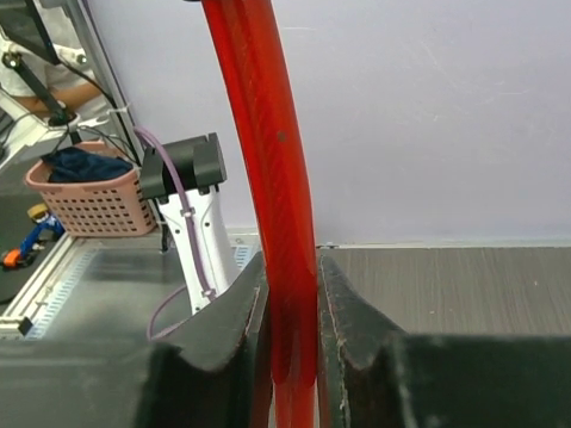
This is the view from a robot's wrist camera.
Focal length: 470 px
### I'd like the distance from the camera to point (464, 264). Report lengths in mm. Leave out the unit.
891

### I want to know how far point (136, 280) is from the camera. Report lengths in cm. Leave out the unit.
100.6

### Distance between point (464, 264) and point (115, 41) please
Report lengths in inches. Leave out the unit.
30.2

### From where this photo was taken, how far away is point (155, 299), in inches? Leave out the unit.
37.5

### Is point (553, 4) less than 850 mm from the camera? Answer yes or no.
yes

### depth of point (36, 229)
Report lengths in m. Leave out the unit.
1.183

